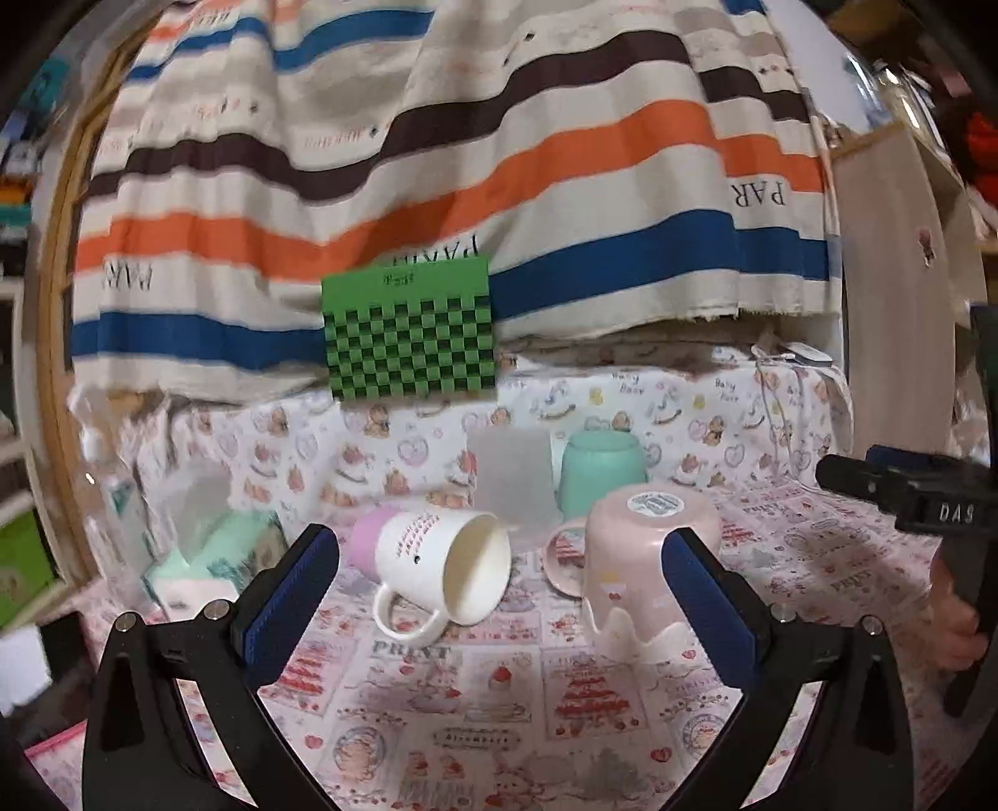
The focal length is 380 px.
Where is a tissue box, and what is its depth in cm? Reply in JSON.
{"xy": [244, 544], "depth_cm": 24.8}
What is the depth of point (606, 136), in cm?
34.7
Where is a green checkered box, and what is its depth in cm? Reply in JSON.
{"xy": [406, 330], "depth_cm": 36.6}
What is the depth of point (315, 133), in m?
0.410
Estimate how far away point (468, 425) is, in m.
0.404
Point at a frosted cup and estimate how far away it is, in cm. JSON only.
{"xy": [514, 471], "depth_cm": 35.6}
